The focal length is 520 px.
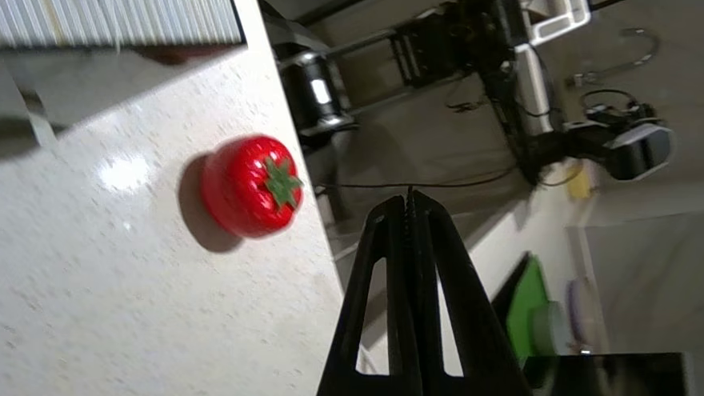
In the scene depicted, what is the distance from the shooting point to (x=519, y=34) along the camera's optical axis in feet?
3.403

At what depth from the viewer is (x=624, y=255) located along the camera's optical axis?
50.40 inches

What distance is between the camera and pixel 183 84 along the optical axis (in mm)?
402

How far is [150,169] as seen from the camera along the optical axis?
1.185 ft

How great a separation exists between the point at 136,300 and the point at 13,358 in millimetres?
77

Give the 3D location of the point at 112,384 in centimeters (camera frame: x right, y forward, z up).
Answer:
(-14.5, 30.7, -11.3)

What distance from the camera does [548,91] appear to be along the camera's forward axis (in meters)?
1.485

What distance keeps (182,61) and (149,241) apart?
0.495 feet

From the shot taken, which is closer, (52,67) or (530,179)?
(52,67)

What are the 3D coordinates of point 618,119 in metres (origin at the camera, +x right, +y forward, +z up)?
(0.569, 1.090, 0.166)

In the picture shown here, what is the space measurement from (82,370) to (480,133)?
4.151ft

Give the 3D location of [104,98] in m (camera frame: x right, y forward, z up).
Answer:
(-0.128, 0.273, 0.051)

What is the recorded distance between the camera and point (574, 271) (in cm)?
131.3

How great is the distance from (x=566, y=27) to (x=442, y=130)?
44.5 centimetres

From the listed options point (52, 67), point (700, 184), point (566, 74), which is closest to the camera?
point (52, 67)

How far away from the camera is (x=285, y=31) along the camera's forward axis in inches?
56.63

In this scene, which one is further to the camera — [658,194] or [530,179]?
[658,194]

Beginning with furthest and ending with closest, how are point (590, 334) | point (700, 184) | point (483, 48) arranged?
point (700, 184) → point (590, 334) → point (483, 48)

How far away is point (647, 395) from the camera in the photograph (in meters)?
0.660

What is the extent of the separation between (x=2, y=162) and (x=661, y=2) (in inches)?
68.55

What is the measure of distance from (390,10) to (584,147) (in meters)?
0.683

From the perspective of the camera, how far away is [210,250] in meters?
0.390
